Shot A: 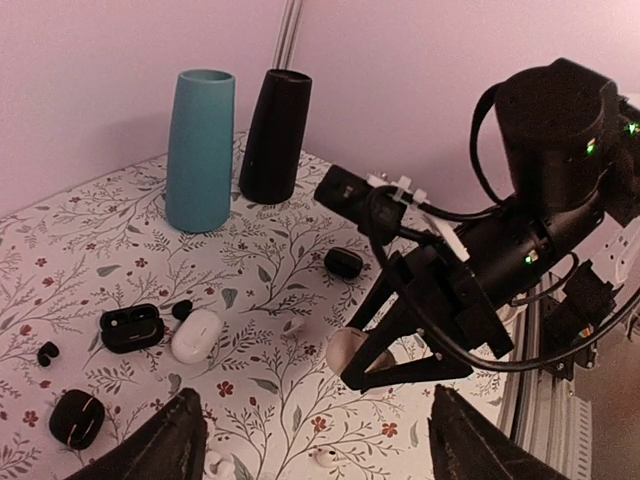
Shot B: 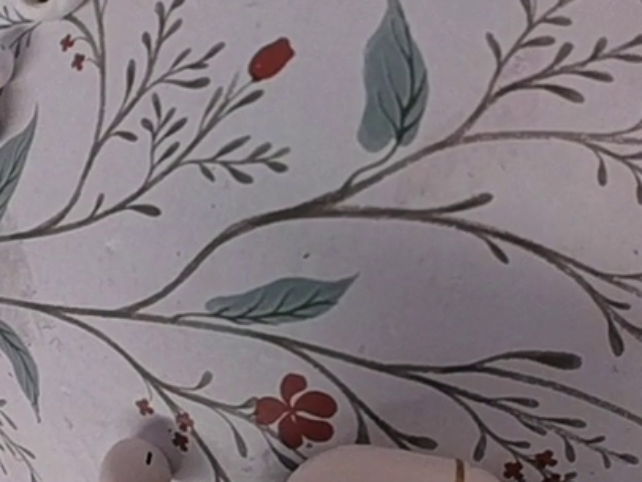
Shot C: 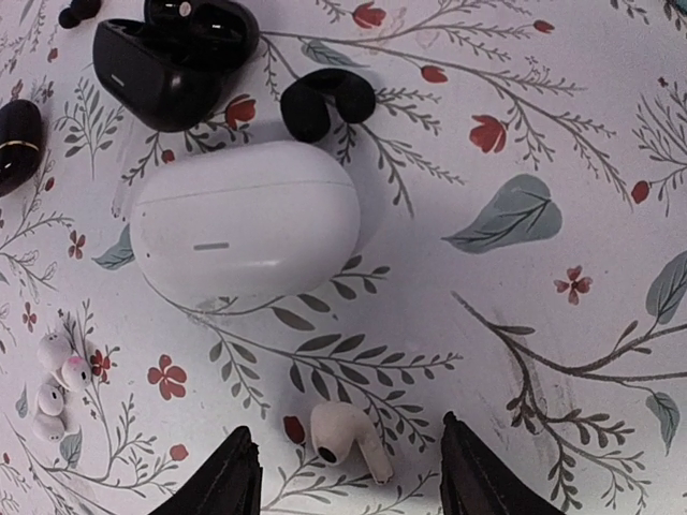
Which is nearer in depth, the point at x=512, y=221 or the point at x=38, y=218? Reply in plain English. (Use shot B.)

Of the point at x=512, y=221 and the point at x=38, y=218, the lower depth value goes to the point at x=512, y=221.

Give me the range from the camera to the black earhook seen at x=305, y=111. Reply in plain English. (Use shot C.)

The range from the camera to the black earhook seen at x=305, y=111 is 9.5cm.

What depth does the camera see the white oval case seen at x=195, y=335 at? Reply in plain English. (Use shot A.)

The distance from the camera to the white oval case seen at x=195, y=335 is 31.1cm.

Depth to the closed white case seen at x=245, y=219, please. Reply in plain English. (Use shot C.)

The distance from the camera to the closed white case seen at x=245, y=219 is 8.3cm.

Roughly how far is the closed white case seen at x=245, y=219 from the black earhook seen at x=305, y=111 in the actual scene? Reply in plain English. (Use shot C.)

Taking depth into account, the closed white case seen at x=245, y=219 and the black earhook seen at x=305, y=111 are 3.6cm apart.

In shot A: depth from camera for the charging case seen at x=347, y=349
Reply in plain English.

The distance between the lens and the charging case seen at x=347, y=349 is 21.6cm.

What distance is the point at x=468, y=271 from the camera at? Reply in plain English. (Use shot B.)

The distance between the lens and the point at x=468, y=271 is 9.1cm.

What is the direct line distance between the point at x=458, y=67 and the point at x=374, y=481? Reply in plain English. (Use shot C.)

The point at x=458, y=67 and the point at x=374, y=481 are 12.8cm apart.

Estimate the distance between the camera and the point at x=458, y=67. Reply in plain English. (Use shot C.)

Looking through the camera, the point at x=458, y=67 is about 9.7cm away.

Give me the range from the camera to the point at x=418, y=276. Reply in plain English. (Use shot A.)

The point at x=418, y=276 is at a depth of 18.4cm.

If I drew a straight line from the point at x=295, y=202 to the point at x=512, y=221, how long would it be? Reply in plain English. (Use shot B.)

The segment joining the point at x=295, y=202 and the point at x=512, y=221 has a length of 3.8cm.

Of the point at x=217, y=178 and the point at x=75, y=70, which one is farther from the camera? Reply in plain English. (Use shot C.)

Looking at the point at x=75, y=70 and the point at x=217, y=178, the one further back is the point at x=75, y=70.

